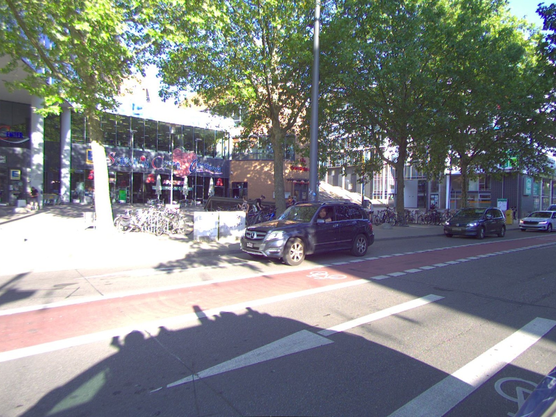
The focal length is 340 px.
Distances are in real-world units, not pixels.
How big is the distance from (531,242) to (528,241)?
652mm

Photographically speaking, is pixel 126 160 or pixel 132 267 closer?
pixel 132 267

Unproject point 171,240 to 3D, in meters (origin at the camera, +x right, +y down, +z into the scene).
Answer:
(-3.66, 1.05, 11.90)

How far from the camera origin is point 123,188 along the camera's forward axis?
38.9m

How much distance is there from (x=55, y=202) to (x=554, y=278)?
36077 millimetres

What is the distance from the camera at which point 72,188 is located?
117ft

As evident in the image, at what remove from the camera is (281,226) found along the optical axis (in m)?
8.87

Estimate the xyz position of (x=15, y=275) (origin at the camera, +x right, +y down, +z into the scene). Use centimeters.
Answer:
(-530, 130, 702)

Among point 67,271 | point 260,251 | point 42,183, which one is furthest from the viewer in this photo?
point 42,183

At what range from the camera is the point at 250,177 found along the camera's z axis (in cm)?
4534

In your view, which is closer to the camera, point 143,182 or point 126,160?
point 126,160

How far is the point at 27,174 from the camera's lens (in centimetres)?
2953

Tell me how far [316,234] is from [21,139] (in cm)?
3115

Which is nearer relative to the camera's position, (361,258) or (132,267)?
(132,267)

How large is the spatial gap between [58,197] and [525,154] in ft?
152

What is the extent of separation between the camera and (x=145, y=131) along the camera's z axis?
48.0 metres

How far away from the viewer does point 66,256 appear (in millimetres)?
8824

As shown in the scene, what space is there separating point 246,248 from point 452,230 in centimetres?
1304

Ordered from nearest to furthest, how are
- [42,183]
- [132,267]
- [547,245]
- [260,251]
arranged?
[132,267] < [260,251] < [547,245] < [42,183]

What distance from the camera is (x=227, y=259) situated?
369 inches

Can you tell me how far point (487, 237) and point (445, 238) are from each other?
2.56 metres

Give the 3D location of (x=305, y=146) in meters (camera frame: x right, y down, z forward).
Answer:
(1.48, -3.13, 18.21)

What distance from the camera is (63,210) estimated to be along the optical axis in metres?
26.5
